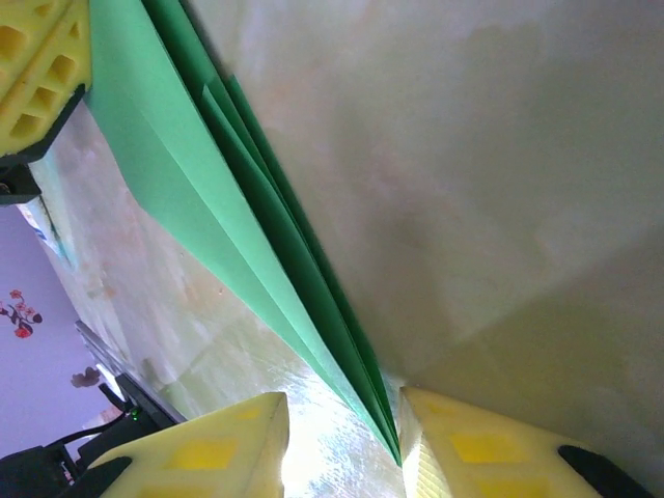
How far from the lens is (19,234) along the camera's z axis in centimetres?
55.0

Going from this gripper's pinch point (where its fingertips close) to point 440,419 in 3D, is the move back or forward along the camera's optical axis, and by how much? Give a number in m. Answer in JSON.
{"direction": "back", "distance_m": 0.019}

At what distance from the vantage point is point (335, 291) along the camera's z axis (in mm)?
95

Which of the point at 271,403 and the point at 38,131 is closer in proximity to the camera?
the point at 271,403

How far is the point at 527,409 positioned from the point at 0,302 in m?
0.683

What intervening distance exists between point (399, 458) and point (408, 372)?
0.025 metres

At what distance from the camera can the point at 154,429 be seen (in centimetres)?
36.5

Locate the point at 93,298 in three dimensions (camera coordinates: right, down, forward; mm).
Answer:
(-226, 46, 375)

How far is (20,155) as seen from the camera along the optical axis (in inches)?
5.60

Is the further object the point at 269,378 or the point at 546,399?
the point at 269,378

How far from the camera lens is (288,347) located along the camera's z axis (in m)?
0.124

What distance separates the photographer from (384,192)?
72mm

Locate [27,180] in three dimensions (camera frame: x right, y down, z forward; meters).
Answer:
(-0.132, -0.030, 0.171)

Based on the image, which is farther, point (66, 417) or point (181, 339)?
point (66, 417)

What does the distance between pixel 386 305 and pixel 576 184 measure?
44 mm

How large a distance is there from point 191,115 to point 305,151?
0.038 m

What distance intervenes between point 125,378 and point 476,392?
1.515 feet

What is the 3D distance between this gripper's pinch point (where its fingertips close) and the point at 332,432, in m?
0.041

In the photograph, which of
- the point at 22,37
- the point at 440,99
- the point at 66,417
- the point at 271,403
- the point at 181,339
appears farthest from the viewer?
the point at 66,417

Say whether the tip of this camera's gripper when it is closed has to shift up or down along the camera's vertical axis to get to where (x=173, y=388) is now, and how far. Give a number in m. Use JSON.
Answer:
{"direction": "down", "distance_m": 0.061}

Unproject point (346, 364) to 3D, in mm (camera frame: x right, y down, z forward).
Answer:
(3, 28, 99)

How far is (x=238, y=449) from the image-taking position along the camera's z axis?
6.7 centimetres

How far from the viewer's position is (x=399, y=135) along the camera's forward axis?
0.212 ft

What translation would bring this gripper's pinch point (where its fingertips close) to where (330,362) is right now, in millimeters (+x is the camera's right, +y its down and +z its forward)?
(-3, -7, 11)

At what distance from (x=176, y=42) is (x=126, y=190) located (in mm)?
97

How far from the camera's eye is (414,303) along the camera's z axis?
0.078 metres

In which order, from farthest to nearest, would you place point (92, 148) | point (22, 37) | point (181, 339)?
point (181, 339) → point (92, 148) → point (22, 37)
